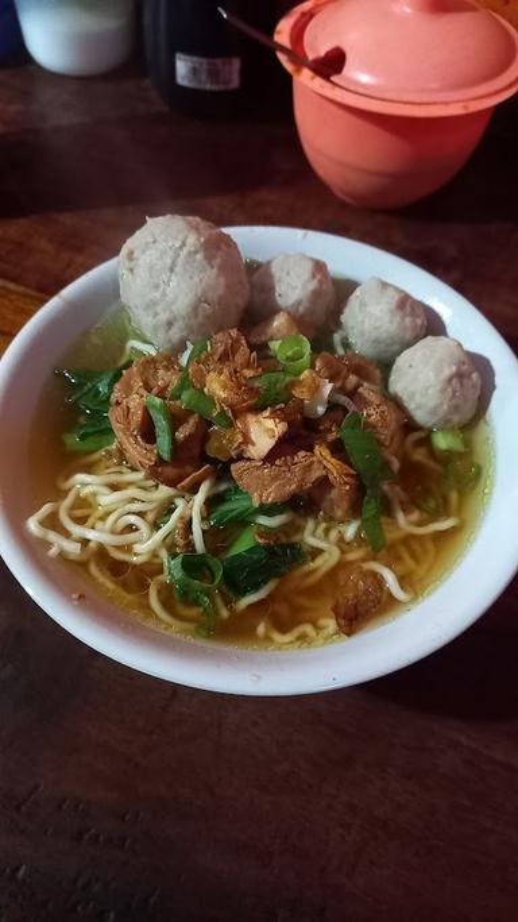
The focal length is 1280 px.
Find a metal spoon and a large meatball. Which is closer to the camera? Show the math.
Metal spoon: pixel (310, 64), depth ≈ 56.8 cm
Large meatball: pixel (182, 280), depth ≈ 50.3 cm
Compare the depths: 50.3 < 56.8
Closer: large meatball
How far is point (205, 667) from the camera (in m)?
0.444
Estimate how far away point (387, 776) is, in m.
0.455
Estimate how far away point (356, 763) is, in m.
0.458
